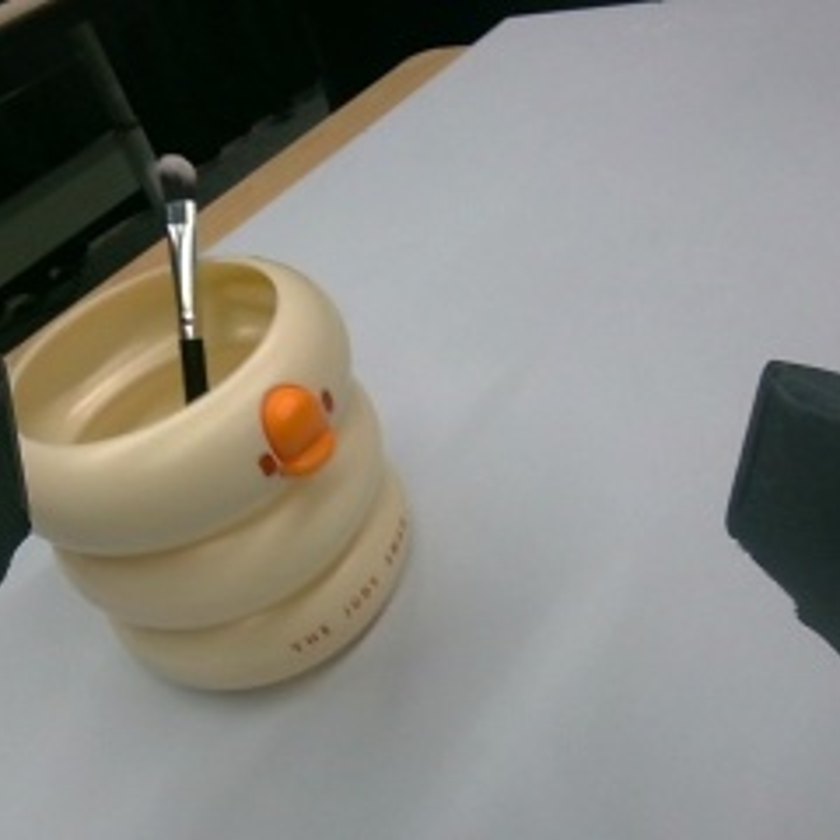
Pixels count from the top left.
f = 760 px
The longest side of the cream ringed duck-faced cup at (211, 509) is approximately 5 inches.
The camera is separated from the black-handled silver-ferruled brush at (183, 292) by 9 inches.
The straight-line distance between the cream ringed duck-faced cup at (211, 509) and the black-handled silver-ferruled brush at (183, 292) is 3 inches.
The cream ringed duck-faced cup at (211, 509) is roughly 4 inches across.
